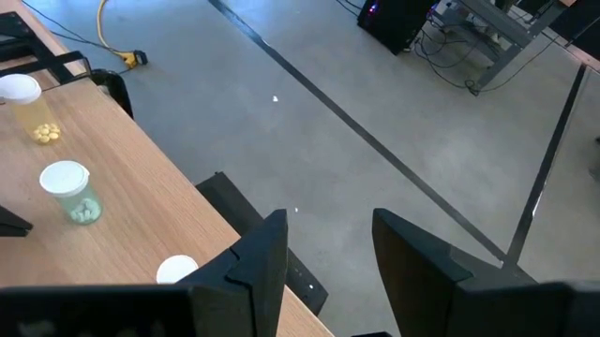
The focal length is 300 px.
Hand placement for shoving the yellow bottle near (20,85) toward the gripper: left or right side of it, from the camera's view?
left
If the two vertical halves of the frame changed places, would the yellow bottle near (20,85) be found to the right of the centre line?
yes
